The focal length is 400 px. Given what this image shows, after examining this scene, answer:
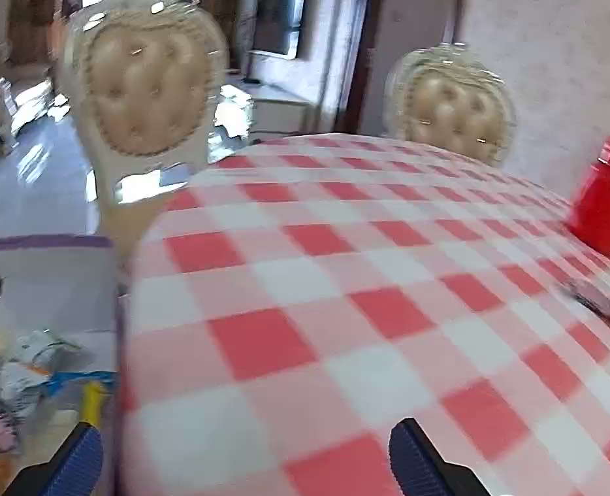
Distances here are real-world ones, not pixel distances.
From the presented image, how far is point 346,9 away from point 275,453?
303.7cm

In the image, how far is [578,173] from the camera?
1.26 m

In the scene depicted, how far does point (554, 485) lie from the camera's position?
18.7 centimetres

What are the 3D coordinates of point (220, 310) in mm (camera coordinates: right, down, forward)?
(-57, 42, 266)

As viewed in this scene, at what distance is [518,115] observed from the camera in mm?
1482

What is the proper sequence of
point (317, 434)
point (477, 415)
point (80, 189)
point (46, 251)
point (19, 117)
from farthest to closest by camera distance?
1. point (19, 117)
2. point (80, 189)
3. point (46, 251)
4. point (477, 415)
5. point (317, 434)

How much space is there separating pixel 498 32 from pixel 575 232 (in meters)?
1.28

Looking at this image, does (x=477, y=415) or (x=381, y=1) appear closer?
(x=477, y=415)

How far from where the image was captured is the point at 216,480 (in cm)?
15.9

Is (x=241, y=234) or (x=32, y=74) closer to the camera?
(x=241, y=234)

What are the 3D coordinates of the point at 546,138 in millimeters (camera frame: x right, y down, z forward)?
(976, -478, 1375)

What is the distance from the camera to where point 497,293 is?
1.256 feet

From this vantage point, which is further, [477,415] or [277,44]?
[277,44]

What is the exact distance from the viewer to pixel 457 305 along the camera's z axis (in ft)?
1.12

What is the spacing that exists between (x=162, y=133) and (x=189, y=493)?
3.545 feet

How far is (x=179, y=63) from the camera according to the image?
1038mm

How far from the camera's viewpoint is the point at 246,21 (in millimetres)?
4256

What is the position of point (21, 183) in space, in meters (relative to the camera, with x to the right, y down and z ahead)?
(-1.883, -0.525, 2.227)

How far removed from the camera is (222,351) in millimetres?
232

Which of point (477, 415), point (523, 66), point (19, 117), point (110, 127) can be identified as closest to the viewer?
point (477, 415)

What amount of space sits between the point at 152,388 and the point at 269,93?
3.46m

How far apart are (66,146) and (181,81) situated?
2.58m

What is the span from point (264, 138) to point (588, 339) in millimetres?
3066
